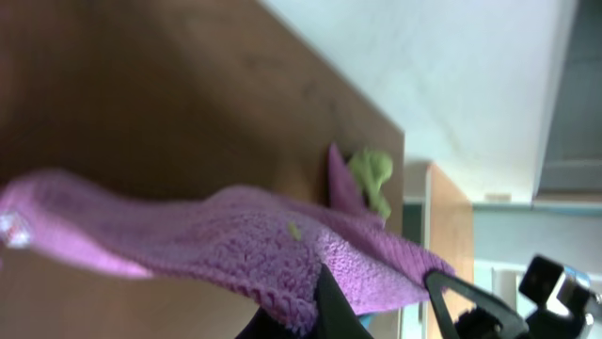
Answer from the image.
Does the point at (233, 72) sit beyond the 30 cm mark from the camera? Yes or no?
Yes.
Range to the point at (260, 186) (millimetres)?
433 mm.
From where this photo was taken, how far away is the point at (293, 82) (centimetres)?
50.4 cm.
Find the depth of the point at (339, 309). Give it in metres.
0.064 m.
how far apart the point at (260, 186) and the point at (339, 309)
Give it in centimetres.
37.5 cm.
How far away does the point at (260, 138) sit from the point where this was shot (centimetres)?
43.6 cm.
